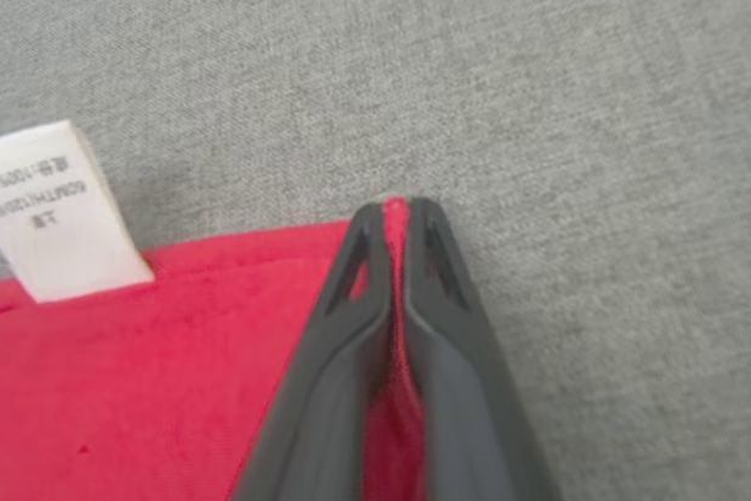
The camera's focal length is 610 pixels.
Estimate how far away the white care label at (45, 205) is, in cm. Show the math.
Physical size ≈ 3.2 cm
Edge pixels: (10, 133), (89, 293)
Apparent size = √((89 − 10)² + (293 − 133)²) = 178 px
Distance = focal length × physical size ÷ apparent size = 610 × 3.2 ÷ 178 = 11.0 cm
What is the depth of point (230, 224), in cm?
11.3
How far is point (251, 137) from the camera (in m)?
0.120
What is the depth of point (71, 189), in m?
0.102
